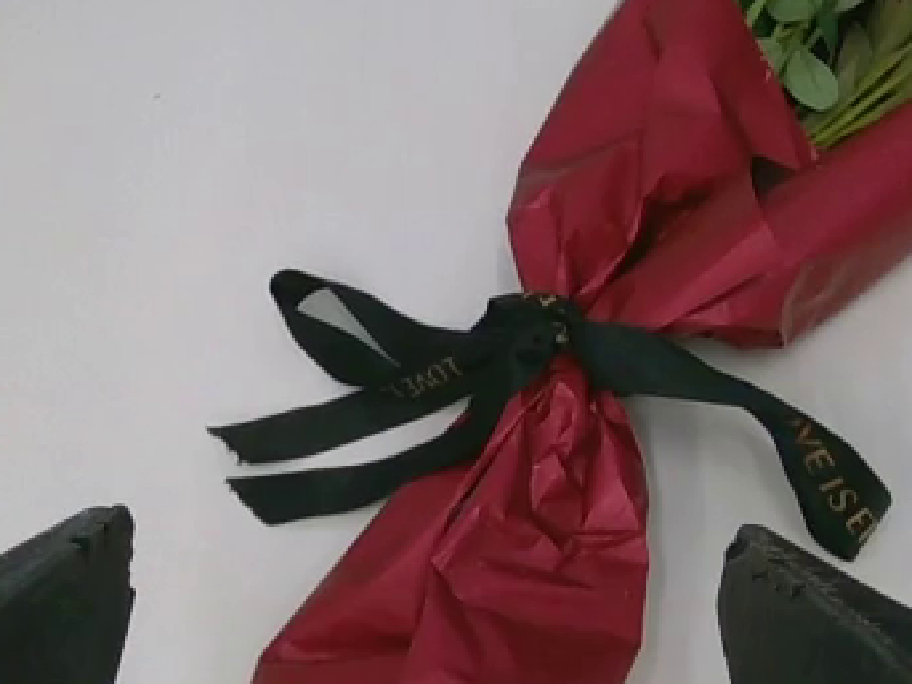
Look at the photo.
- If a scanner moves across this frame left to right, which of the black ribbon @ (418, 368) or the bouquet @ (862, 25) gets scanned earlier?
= the black ribbon
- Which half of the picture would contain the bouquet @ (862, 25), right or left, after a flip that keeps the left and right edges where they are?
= right
